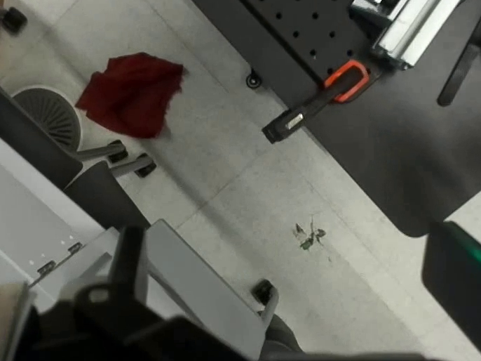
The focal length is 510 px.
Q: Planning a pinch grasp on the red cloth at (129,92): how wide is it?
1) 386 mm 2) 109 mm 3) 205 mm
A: 3)
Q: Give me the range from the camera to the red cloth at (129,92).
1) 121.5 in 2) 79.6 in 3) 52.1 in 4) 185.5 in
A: 3)
